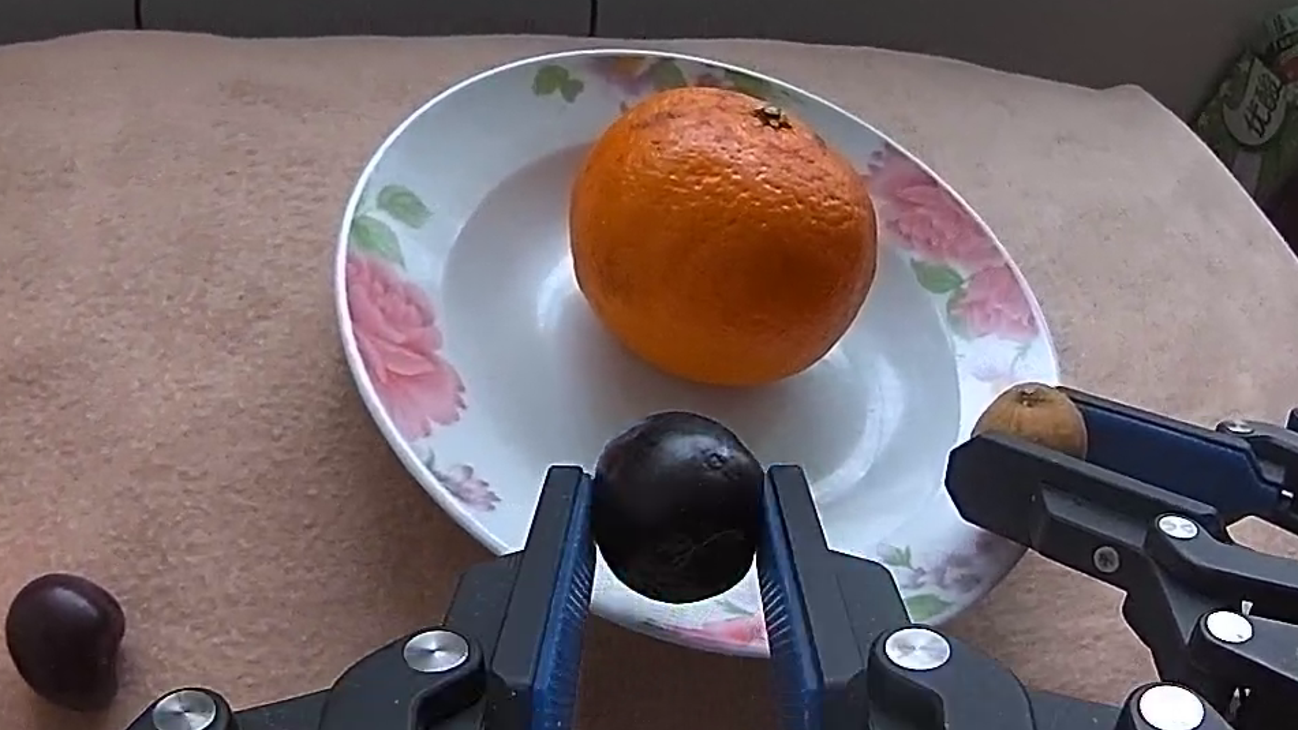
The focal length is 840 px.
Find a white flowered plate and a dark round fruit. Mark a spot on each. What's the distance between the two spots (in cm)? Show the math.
White flowered plate: at (419, 310), depth ≈ 17.5 cm
Dark round fruit: at (679, 506), depth ≈ 10.8 cm
Difference across the image ≈ 6.0 cm
Depth difference = 17.5 - 10.8 = 6.7 cm
Distance = √(difference across the image² + depth difference²) = √(6.0² + 6.7²) = 9.0 cm
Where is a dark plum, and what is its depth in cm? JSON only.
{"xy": [64, 636], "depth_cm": 10.8}
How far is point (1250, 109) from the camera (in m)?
0.707
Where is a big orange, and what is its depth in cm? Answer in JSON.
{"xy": [722, 235], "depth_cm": 17.1}
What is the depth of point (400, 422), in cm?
14.5
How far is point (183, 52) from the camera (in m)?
0.239
